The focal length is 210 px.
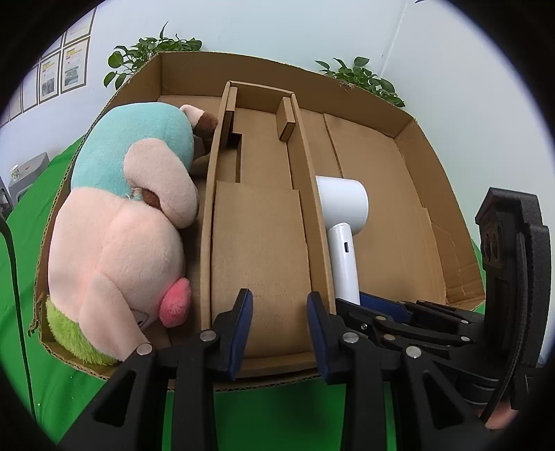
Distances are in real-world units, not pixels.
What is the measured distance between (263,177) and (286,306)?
0.376ft

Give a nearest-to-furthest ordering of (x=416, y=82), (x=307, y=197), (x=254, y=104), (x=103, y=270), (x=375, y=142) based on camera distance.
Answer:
(x=103, y=270)
(x=307, y=197)
(x=254, y=104)
(x=375, y=142)
(x=416, y=82)

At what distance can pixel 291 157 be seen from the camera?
198 mm

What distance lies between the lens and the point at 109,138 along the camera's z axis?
0.084 m

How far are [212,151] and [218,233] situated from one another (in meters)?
0.062

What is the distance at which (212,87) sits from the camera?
0.802 ft

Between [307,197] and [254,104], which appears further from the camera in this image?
[254,104]

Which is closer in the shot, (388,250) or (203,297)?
(203,297)

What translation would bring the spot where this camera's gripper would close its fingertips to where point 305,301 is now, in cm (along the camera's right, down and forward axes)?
(1.8, 0.9, 0.8)

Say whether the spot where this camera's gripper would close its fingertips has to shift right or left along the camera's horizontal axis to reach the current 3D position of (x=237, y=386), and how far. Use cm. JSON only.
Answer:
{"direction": "left", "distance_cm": 2.2}

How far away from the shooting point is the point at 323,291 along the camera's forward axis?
13.5 cm

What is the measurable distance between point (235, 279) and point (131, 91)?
0.233 m

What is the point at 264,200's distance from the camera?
161 millimetres

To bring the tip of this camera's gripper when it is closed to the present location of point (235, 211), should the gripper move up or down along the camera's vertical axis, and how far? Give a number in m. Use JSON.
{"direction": "up", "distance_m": 0.053}

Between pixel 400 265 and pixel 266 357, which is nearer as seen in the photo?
pixel 266 357

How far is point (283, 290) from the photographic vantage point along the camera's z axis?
0.449 ft

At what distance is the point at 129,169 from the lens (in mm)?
86

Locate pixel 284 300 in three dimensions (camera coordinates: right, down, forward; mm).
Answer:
(4, 41, 134)

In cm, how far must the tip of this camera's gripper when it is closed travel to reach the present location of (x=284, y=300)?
0.8

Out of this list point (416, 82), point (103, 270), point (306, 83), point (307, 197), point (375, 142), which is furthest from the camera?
point (416, 82)

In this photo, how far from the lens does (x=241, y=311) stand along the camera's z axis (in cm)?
9.6

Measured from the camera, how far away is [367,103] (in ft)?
0.958

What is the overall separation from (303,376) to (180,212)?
11.7 centimetres

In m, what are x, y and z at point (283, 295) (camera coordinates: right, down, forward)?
(0.003, 0.038, 0.135)

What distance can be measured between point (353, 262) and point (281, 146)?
5.41 inches

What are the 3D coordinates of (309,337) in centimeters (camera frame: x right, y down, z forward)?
(2.0, 6.6, 12.9)

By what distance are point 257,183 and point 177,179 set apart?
88 millimetres
